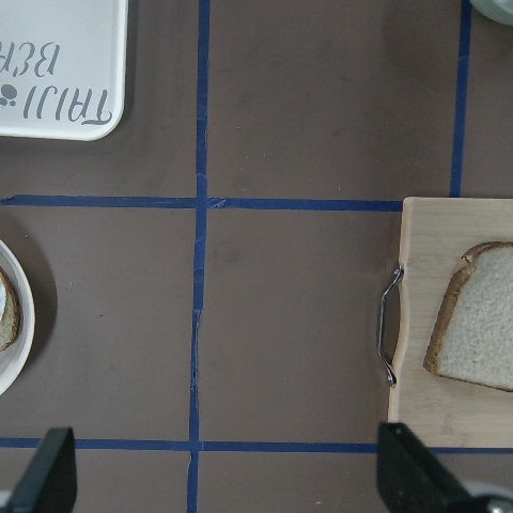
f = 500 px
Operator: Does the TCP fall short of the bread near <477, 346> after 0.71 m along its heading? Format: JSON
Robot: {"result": false}
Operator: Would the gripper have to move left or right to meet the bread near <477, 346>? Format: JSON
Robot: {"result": "right"}
